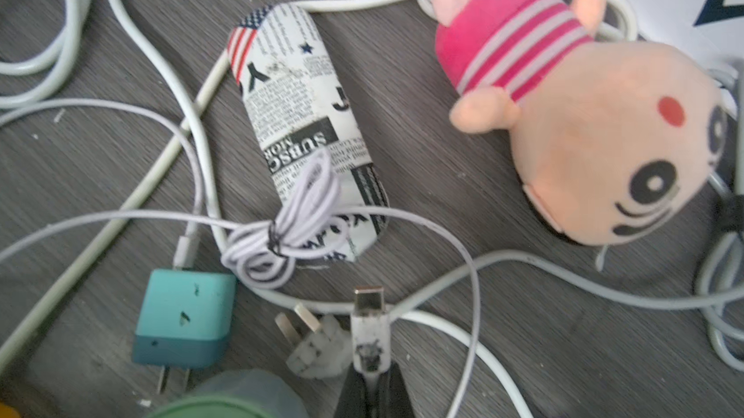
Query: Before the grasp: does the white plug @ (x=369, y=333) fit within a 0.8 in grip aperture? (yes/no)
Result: Yes.
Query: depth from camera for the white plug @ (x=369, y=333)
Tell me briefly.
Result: The camera is separated from the white plug @ (x=369, y=333) by 77 mm.
